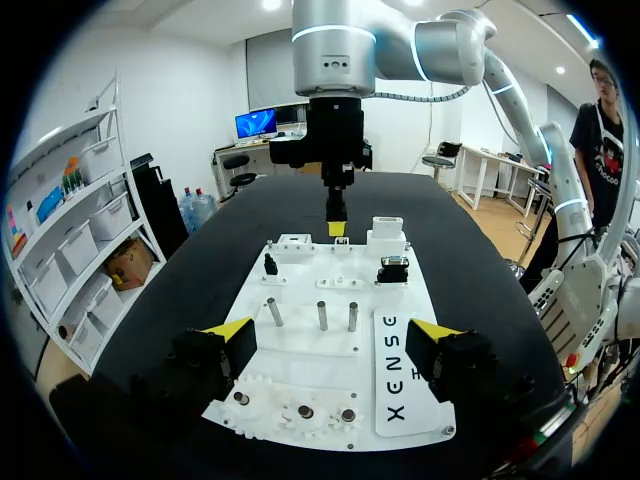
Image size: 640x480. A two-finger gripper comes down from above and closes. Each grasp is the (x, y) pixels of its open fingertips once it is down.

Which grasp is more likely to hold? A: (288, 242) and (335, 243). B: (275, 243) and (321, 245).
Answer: B

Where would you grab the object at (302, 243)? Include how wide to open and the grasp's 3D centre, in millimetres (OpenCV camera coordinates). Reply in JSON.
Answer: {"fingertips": [[269, 249], [321, 246]], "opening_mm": 87, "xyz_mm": [-58, 6, 344]}

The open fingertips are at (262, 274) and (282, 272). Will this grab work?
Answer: Yes

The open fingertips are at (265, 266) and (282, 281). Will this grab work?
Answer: Yes

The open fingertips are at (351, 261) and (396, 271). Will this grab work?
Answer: No

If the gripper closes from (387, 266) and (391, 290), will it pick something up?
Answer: Yes

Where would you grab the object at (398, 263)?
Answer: [[368, 273], [416, 281]]

